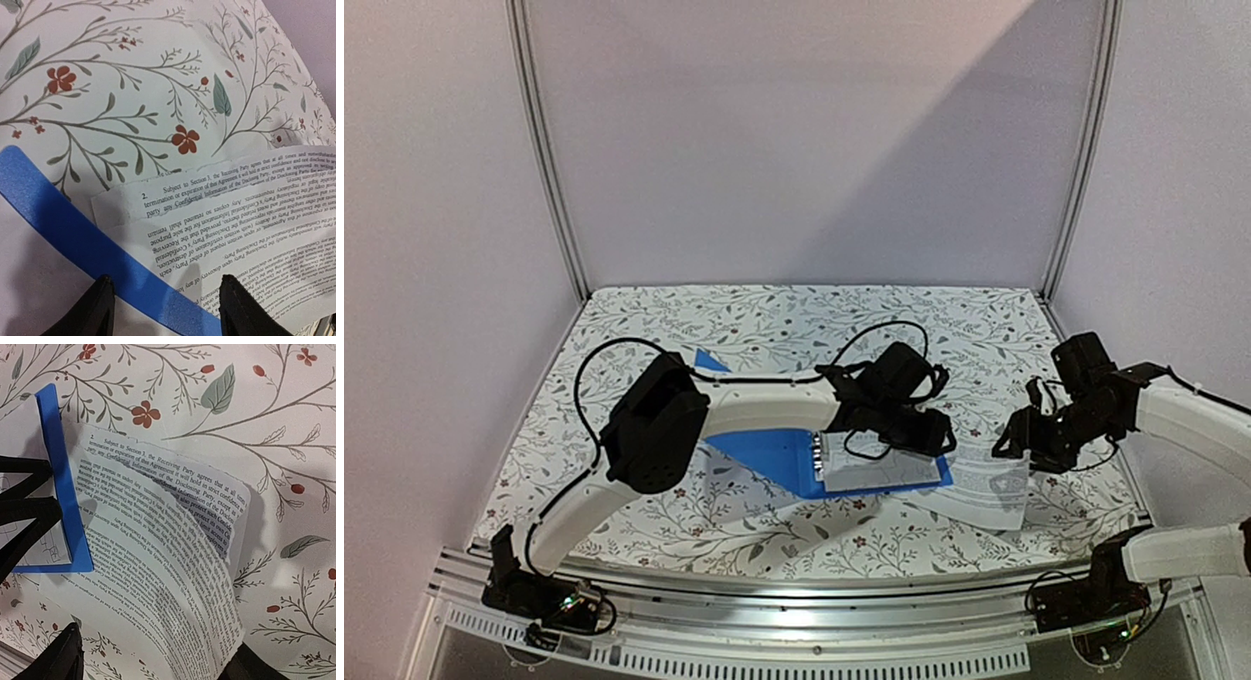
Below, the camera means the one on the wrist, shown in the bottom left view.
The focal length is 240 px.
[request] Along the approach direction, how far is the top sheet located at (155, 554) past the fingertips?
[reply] 2.3 in
